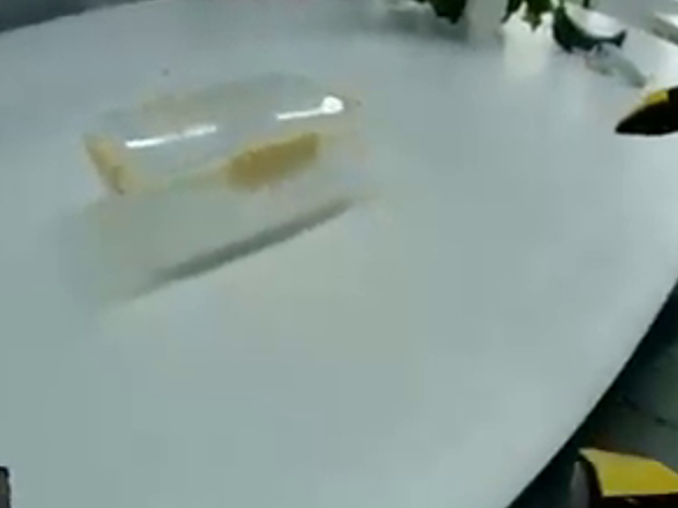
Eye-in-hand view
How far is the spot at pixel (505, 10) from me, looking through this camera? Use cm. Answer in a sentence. Measured from the camera, the spot at pixel (505, 10) is 77 cm away.
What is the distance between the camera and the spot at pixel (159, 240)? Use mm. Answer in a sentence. From where the picture was taken, the spot at pixel (159, 240) is about 303 mm away.
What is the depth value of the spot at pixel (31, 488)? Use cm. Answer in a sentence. The distance from the camera to the spot at pixel (31, 488) is 18 cm.
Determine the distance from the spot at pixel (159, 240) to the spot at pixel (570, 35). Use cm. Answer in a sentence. The direct distance between the spot at pixel (159, 240) and the spot at pixel (570, 35) works out to 97 cm.
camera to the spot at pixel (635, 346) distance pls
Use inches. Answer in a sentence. The depth of the spot at pixel (635, 346) is 11 in.
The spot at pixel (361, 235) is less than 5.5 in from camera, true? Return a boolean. False
